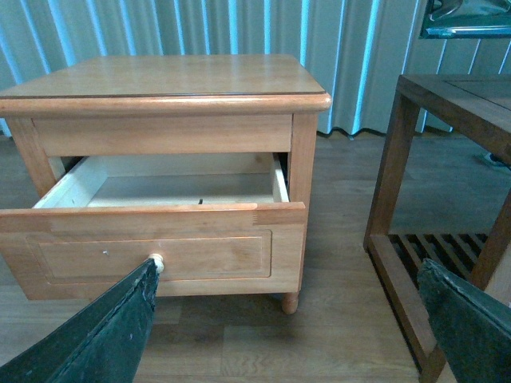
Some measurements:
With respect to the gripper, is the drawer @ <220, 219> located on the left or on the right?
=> Left.
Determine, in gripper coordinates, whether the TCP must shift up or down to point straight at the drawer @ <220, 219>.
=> Down.
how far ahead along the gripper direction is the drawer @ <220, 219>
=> About 0.232 m.
